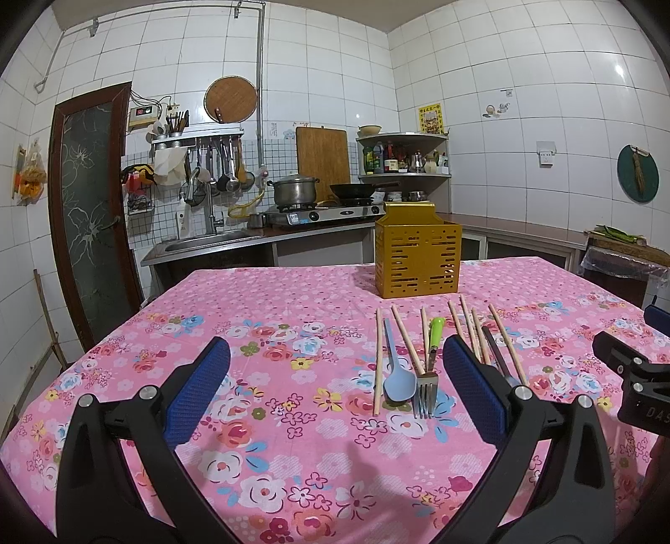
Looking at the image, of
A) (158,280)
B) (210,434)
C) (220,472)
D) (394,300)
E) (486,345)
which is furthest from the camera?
(158,280)

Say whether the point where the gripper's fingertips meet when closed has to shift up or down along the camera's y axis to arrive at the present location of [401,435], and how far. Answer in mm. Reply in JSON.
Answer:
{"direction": "down", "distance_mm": 104}

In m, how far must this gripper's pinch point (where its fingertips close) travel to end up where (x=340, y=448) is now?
0.116

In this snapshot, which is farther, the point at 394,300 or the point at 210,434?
the point at 394,300

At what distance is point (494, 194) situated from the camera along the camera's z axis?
1571 mm

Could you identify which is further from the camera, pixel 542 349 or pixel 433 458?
pixel 542 349

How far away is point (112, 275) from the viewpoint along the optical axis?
118.7 cm

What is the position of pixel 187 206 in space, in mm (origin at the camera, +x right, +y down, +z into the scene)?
(-887, -365, 1350)

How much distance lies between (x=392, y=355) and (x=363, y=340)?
5.2 cm

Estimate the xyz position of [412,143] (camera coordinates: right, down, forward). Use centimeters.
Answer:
(63.9, -101.8, 189.8)

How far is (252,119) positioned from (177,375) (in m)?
1.805

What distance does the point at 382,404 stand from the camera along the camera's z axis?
21.5cm

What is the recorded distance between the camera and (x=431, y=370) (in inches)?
9.93

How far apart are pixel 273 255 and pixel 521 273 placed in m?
1.000

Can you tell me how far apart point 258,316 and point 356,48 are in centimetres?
249.8

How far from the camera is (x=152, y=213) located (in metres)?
1.285

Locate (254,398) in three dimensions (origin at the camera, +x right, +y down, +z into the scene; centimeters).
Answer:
(-7.9, 13.1, 22.5)

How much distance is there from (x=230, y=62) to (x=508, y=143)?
6.639 ft

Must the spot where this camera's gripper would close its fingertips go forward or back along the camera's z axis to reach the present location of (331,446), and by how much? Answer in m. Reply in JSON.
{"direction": "forward", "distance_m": 0.040}

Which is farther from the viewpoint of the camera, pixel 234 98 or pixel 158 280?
pixel 234 98

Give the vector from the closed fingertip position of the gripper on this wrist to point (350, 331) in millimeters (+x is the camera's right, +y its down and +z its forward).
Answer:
(22, 55, 219)

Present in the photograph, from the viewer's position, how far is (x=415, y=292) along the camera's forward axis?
17.90 inches

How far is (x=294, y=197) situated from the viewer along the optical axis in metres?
1.376

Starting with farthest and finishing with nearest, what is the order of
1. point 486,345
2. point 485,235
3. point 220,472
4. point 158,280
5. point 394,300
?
point 485,235 > point 158,280 > point 394,300 > point 486,345 > point 220,472

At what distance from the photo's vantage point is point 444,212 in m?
1.975

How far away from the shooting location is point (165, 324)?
357 mm

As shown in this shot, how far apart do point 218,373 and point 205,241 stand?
132.7 centimetres
